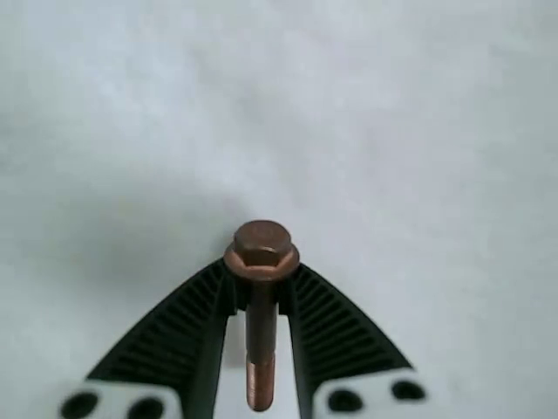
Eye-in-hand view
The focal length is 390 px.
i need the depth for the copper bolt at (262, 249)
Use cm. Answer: about 11.3 cm
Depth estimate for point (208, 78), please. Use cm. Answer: about 11.4 cm
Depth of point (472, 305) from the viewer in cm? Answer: about 14.3 cm
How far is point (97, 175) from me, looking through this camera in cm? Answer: about 12.6 cm
